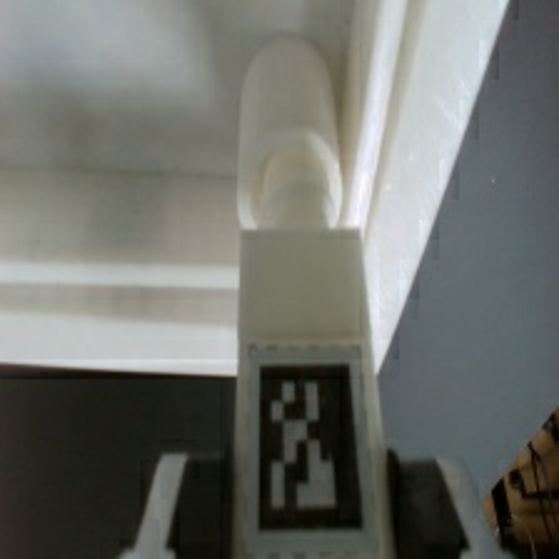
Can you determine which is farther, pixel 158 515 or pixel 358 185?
pixel 358 185

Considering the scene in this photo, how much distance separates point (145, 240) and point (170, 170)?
0.020 metres

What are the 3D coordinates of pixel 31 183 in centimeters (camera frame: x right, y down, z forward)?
(-9.3, -1.9, 14.5)

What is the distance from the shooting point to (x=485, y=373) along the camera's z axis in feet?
0.769

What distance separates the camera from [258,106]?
12.4 cm

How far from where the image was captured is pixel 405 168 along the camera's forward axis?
4.69 inches

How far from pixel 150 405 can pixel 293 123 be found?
0.545 feet

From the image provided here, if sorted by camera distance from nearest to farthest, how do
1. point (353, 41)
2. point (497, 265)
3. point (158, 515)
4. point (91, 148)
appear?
point (158, 515), point (353, 41), point (91, 148), point (497, 265)

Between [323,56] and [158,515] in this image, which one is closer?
[158,515]

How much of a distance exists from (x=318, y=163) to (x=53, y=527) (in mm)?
308

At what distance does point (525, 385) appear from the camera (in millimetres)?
243

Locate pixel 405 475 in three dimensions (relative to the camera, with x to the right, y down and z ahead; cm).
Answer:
(2.4, 2.2, 7.8)

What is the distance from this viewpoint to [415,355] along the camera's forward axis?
22.2cm

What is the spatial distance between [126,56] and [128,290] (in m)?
0.048

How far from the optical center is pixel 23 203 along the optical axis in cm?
14.1

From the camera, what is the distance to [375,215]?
0.128 meters

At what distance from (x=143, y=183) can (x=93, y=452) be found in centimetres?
15.7

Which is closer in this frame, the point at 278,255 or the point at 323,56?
the point at 278,255

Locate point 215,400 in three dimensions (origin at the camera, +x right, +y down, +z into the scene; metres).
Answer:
(-0.041, 0.042, 0.237)

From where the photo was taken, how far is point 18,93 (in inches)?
5.25

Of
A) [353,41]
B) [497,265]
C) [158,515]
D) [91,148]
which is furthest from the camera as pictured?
[497,265]

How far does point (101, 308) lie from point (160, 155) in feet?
0.128

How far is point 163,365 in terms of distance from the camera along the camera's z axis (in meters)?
0.162
